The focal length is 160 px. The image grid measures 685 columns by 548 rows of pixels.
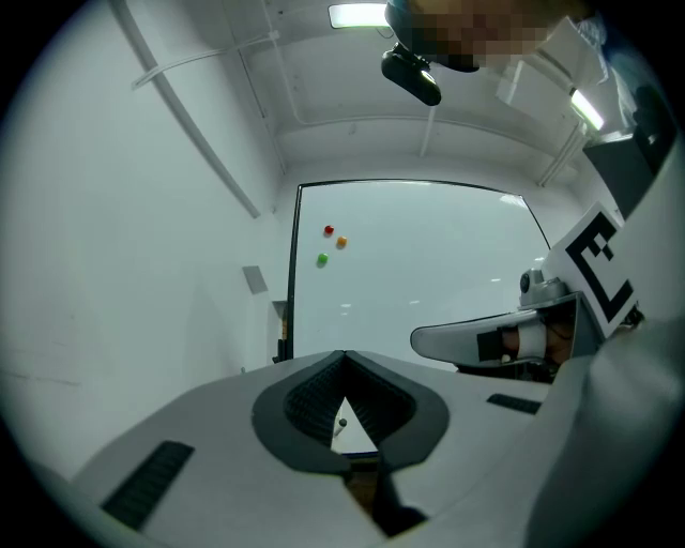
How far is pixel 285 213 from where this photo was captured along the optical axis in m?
1.47

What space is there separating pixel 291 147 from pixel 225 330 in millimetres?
1944

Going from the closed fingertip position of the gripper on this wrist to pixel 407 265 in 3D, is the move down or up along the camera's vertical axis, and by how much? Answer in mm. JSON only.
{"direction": "up", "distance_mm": 75}

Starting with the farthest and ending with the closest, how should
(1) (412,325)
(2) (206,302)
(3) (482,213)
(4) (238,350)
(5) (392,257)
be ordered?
(4) (238,350) → (2) (206,302) → (3) (482,213) → (5) (392,257) → (1) (412,325)

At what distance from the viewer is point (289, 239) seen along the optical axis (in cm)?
135.8

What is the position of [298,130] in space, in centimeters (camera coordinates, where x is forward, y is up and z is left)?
(136.0, 154.3, 48.0)

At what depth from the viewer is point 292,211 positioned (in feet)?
4.82

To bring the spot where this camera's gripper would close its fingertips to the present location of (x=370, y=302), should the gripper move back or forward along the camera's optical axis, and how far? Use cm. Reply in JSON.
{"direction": "forward", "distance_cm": 30.6}

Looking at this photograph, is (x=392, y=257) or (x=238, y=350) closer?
(x=392, y=257)

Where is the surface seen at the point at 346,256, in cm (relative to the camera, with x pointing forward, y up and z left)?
(46.6, 5.0, -1.0)

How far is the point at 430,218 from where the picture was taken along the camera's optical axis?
504mm

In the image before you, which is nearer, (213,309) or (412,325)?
(412,325)

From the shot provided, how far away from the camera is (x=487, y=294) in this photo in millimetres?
398

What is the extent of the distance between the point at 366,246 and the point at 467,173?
2.13m

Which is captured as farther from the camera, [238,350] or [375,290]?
[238,350]

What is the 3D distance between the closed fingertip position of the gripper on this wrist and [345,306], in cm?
30.7

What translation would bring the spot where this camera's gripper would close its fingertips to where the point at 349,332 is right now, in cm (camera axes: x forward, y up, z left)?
(28.1, -9.4, -0.8)

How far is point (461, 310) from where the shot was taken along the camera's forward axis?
0.39m

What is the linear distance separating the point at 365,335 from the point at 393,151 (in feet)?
7.02

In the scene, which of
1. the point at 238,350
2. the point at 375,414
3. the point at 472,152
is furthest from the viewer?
the point at 472,152

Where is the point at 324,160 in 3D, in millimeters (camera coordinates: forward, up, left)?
(1735, 1396, 222)

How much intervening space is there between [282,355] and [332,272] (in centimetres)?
25.8

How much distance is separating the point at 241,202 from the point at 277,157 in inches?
36.06

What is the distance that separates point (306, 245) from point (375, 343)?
339 mm

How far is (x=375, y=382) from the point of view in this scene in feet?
0.24

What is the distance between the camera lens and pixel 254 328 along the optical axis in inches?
41.00

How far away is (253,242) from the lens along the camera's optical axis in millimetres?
1183
